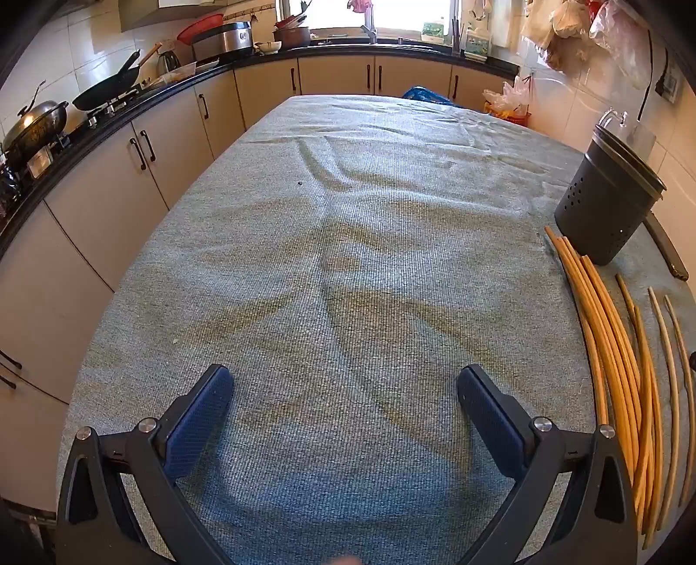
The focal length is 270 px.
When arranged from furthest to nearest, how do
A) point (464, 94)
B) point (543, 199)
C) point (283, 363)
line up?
point (464, 94)
point (543, 199)
point (283, 363)

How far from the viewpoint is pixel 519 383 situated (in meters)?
0.107

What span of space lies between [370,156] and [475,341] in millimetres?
190

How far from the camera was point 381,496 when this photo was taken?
8.1 centimetres

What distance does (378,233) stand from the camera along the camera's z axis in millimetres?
165

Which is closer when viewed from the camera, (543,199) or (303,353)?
(303,353)

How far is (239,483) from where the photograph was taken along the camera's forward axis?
82 mm

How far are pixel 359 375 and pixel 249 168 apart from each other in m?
0.208

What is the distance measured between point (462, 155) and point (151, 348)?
31.6cm

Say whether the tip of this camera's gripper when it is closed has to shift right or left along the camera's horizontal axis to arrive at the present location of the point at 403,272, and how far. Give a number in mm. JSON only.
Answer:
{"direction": "right", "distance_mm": 32}

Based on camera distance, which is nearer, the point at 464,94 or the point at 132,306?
the point at 132,306

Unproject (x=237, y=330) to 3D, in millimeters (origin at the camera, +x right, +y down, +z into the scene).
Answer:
(-54, 20, 125)

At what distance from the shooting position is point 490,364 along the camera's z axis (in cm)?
11.3

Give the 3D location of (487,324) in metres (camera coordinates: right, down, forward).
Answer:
(0.075, 0.019, 0.126)

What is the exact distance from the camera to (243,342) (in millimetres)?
121

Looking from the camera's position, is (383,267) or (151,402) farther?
(383,267)

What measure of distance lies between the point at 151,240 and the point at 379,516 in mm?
226

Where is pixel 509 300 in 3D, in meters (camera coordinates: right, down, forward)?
(0.095, 0.006, 0.135)

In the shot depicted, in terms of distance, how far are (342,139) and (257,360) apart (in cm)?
24.0

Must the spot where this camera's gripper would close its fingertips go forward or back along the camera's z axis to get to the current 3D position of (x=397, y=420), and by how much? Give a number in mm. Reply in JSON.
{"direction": "back", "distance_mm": 29}

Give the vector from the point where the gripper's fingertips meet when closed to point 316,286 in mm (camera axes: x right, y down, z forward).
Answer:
(-15, -37, 10)

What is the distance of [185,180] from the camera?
2.915 feet

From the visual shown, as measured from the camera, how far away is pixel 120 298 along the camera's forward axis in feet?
0.437

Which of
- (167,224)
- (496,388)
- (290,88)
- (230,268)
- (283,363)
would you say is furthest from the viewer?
(290,88)

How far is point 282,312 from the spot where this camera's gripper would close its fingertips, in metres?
0.039

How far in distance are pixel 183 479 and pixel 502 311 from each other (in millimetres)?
182

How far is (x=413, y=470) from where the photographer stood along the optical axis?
88 mm
